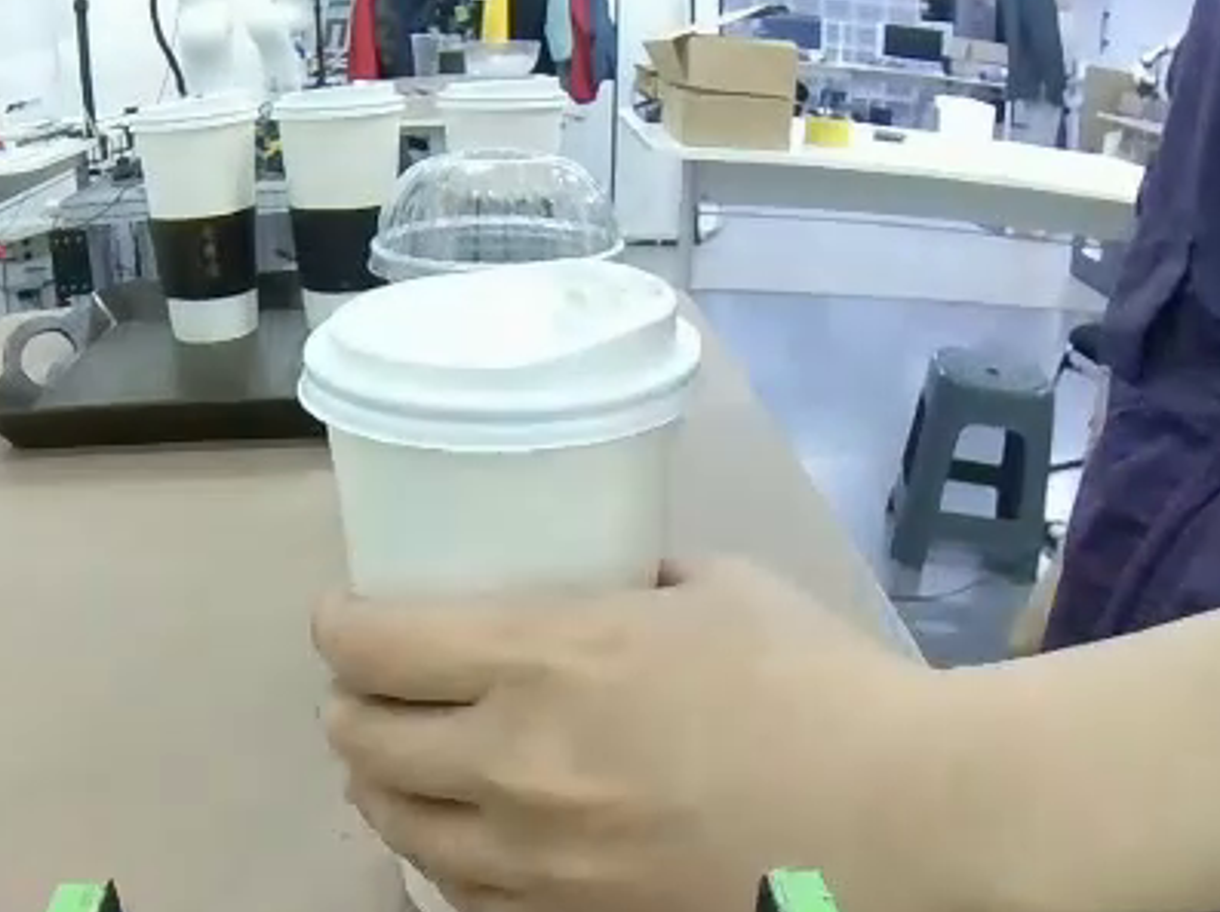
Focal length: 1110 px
the white cup located at [499, 406] span across	7.1 cm
the lid located at [554, 357] to the white cup located at [499, 406] straight line	1.5 cm
